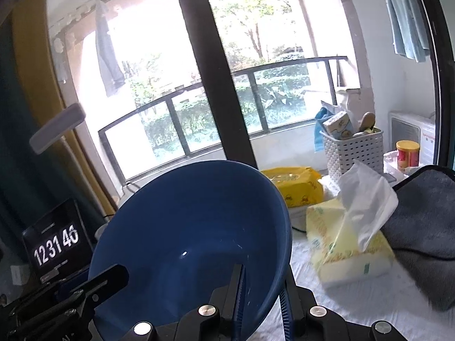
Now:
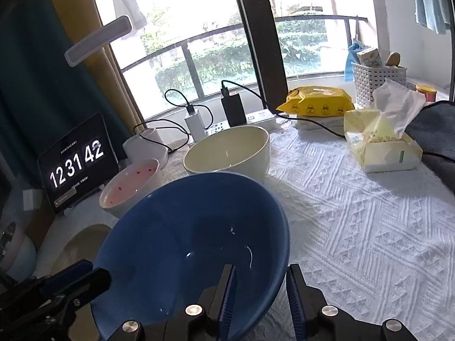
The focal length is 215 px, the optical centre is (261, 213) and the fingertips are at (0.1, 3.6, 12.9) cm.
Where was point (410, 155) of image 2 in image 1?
[378, 263]
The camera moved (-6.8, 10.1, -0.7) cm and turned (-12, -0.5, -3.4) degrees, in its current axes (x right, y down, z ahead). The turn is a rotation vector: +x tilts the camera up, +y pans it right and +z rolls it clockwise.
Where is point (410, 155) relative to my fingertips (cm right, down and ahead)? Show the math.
In image 1: (378, 263)
Lens distortion: too large to triangulate
Estimated depth ≈ 23.2 cm
Right of the camera ≈ 20.3 cm
Down from the camera ≈ -7.9 cm
From the fingertips = (right, down, depth) − fingertips = (20.3, -7.9, 23.2) − (0.1, 3.6, 12.9) = (20.2, -11.5, 10.3) cm
Between the fingers? no
